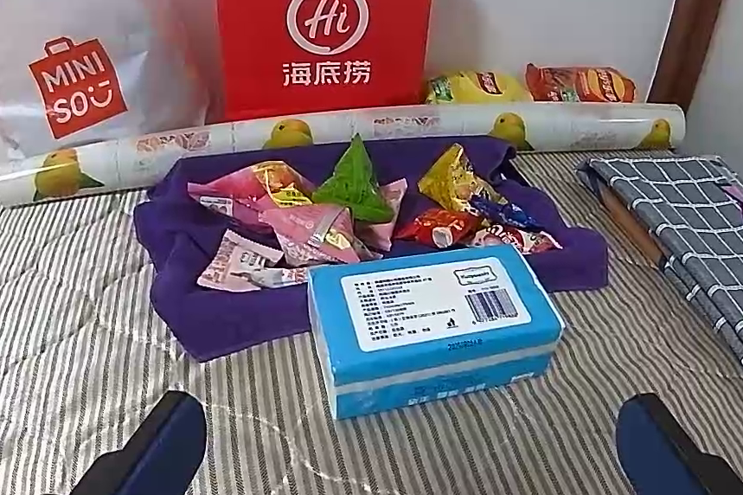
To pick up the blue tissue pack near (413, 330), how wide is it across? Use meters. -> About 0.098 meters
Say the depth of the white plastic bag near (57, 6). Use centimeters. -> About 37.2 centimeters
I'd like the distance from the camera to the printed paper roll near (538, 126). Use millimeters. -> About 606 millimeters
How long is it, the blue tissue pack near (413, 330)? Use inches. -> About 6.2 inches
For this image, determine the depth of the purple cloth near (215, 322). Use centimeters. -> About 35.2 centimeters
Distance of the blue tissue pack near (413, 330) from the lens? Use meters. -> About 0.324 meters
